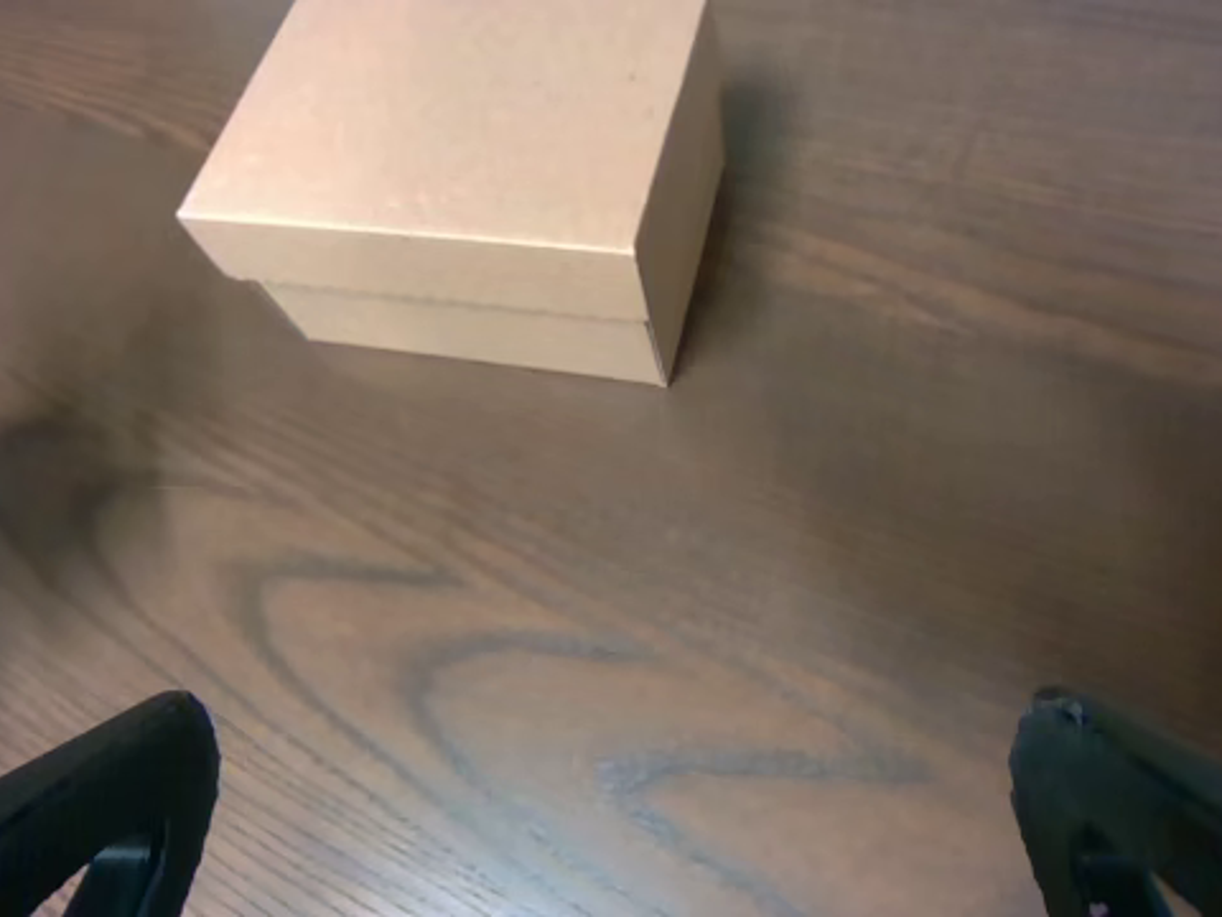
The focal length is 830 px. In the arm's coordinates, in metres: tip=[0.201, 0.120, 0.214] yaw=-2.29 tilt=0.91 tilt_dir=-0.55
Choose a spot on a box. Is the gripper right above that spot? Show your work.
Box: at (451, 192)
Spot straight below the gripper: (739, 830)
Error right in the image ≈ -0.083 m
Error up in the image ≈ 0.209 m
Image right, in the arm's axes = (cos(yaw), sin(yaw)) = (cos(-2.29), sin(-2.29)) = (-0.659, -0.752)
Image up, in the arm's axes = (-sin(yaw), cos(yaw)) = (0.752, -0.659)
Move = error right · image right + error up · image up = -0.083 · (-0.659, -0.752) + 0.209 · (0.752, -0.659) = (0.212, -0.075) m
New position = tip + move = (0.201, 0.120) + (0.212, -0.075) = (0.413, 0.045) m
Length of the move = √(0.212² + (-0.075)²) = 0.225 m
Lined up (within 0.02 m)? 0.225 ≥ 0.02, so no
